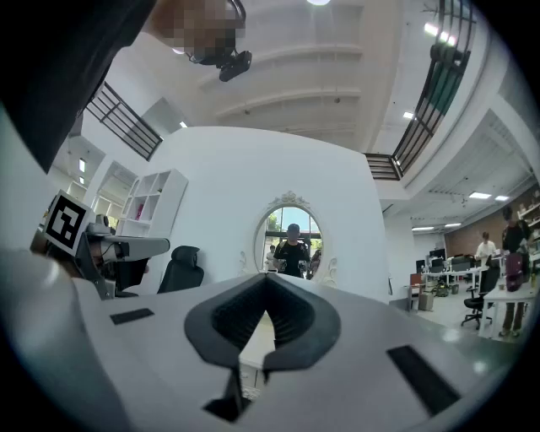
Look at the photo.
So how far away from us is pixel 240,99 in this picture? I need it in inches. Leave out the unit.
141.0
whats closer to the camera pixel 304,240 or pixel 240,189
pixel 304,240
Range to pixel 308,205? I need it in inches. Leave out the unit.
33.5
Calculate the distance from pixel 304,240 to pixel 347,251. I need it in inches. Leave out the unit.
11.4
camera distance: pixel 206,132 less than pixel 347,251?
no
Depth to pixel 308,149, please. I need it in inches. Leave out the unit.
43.0
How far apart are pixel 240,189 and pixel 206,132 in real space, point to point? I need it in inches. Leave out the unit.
61.4
